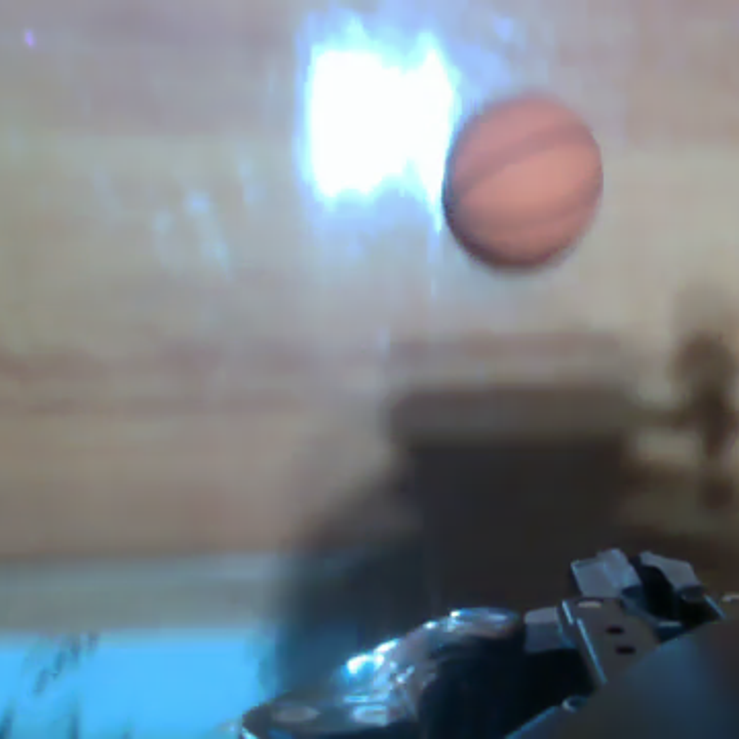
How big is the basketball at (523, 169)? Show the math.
Physical span ~ 6.2 cm
Edges: (523, 95), (523, 267)
Span in the image = 267 - 95 = 172 px
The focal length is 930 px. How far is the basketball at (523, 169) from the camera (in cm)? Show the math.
Distance from the camera = focal length * physical span / span in the image = 930 * 6.2 / 172 = 33.5 cm
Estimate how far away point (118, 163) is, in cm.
37.1
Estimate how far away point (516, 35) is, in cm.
37.4
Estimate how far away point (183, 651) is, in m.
0.358
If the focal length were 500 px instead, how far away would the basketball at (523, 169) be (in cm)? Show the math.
Distance from the camera = focal length * physical span / span in the image = 500 * 6.2 / 172 = 18.0 cm
